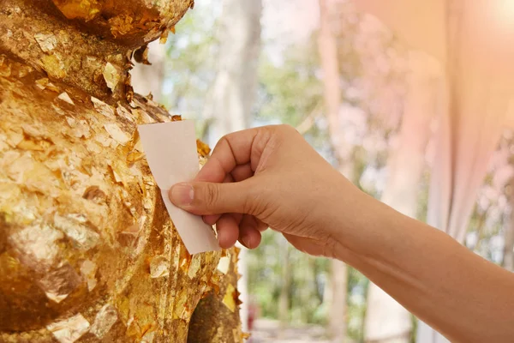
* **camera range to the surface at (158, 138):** 63.3 cm
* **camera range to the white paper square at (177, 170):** 64.7 cm
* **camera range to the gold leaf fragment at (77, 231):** 54.9 cm
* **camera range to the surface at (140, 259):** 59.0 cm
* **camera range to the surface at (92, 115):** 60.1 cm
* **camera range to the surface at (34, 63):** 60.2 cm
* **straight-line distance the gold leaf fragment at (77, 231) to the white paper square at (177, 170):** 12.1 cm
